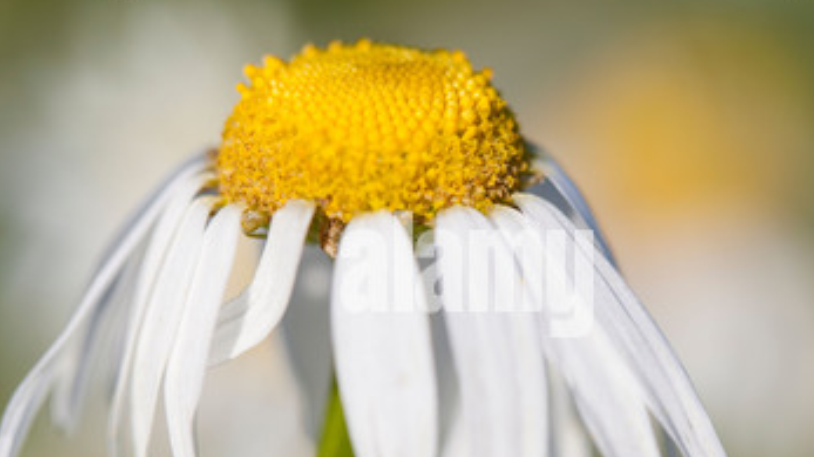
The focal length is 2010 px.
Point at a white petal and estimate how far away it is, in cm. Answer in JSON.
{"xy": [496, 390], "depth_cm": 7.9}
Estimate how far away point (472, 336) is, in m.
0.080
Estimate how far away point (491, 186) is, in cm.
9.1
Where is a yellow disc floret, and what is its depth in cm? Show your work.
Pixel: (369, 134)
Edge pixels: (224, 134), (519, 134)
Apparent size = 519 - 224 = 295 px
Physical size ≈ 1.3 cm
Distance = focal length · physical size / apparent size = 2010 · 1.3 / 295 = 8.9 cm
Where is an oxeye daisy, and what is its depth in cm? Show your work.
Pixel: (407, 308)
Edge pixels: (125, 230), (702, 406)
Apparent size = √((702 - 125)² + (406 - 230)²) = 603 px
Physical size ≈ 2.6 cm
Distance = focal length · physical size / apparent size = 2010 · 2.6 / 603 = 8.7 cm
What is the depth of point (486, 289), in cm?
8.2
